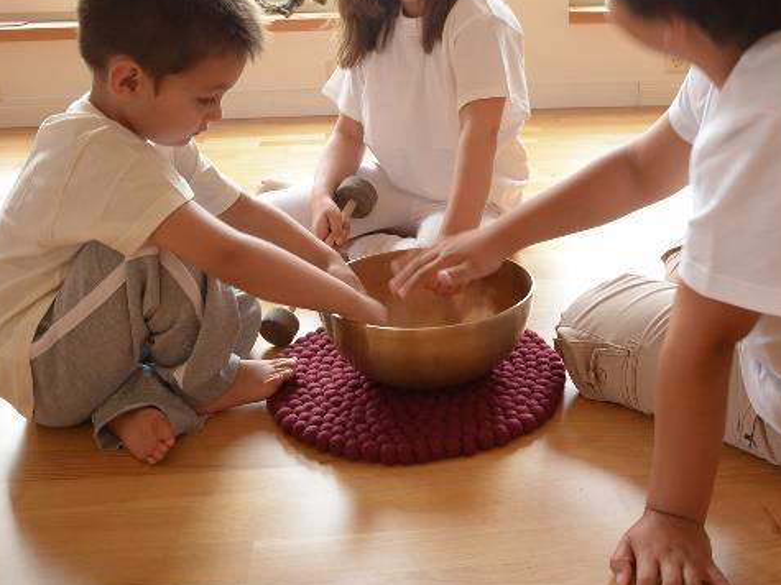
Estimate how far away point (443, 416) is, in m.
1.04
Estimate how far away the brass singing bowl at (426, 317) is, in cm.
100.3
